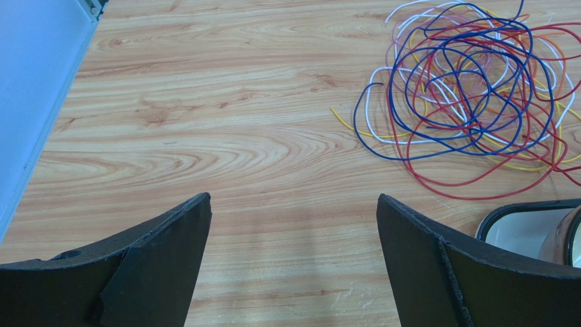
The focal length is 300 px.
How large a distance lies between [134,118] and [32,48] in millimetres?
148

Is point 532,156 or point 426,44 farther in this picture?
point 426,44

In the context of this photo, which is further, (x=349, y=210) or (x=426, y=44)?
(x=426, y=44)

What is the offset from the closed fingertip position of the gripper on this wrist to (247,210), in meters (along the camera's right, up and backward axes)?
(-0.039, -0.018, -0.100)

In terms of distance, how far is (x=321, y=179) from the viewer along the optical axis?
26.1 centimetres

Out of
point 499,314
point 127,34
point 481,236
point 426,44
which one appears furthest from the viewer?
point 127,34

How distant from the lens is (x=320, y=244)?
23.3cm

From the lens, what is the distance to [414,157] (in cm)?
26.8

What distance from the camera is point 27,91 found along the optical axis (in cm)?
30.3

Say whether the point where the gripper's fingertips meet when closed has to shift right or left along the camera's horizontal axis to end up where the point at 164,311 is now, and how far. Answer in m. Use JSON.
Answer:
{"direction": "left", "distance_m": 0.043}

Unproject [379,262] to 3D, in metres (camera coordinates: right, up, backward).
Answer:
(0.065, -0.073, -0.224)

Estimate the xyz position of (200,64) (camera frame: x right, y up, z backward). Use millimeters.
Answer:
(-109, 118, -341)

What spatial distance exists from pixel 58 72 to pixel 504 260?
44.9cm

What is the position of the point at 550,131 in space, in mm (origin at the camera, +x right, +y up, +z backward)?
(242, 32, -275)

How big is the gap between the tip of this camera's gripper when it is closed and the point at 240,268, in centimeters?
10.5

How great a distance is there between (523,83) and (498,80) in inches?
0.96

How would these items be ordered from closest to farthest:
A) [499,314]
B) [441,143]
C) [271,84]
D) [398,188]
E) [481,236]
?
1. [499,314]
2. [481,236]
3. [398,188]
4. [441,143]
5. [271,84]

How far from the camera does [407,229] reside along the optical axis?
10.9 centimetres

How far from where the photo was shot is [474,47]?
0.337 meters

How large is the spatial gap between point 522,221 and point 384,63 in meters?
0.205

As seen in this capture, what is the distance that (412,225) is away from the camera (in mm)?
105

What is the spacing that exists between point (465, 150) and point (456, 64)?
0.379ft

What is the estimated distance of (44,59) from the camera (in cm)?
33.1

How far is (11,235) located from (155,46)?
24.4 cm

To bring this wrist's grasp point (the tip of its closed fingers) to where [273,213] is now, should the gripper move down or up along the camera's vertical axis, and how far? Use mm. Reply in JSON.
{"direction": "down", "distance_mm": 21}

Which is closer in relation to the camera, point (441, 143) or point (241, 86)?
point (441, 143)

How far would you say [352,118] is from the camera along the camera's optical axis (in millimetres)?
293
